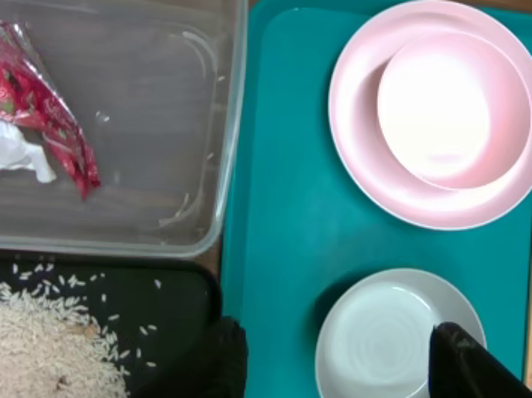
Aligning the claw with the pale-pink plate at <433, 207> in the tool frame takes 7cm to the right and 12cm down.
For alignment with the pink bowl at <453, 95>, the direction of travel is right.
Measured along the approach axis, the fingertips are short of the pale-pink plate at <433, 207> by 26cm.
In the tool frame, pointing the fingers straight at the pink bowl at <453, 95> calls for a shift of 9cm to the right and 5cm down.
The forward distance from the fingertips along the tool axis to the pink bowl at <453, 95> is 32cm.
